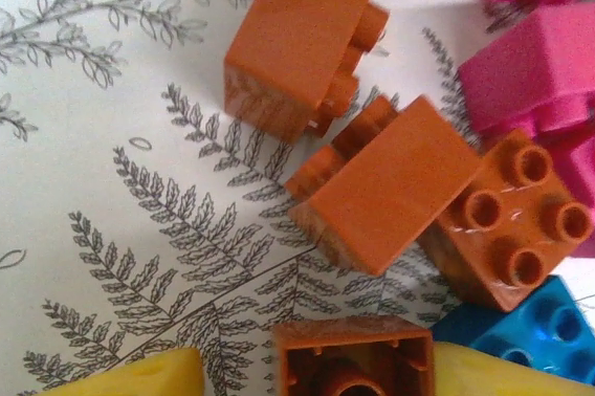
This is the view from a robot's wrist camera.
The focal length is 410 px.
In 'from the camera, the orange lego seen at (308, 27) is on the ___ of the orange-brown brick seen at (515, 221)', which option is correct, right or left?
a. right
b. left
b. left
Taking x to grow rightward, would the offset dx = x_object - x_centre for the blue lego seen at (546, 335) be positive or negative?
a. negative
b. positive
b. positive
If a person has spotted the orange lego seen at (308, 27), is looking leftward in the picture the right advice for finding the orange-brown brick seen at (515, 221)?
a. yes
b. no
b. no
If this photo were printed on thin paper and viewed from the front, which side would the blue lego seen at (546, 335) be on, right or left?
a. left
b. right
b. right
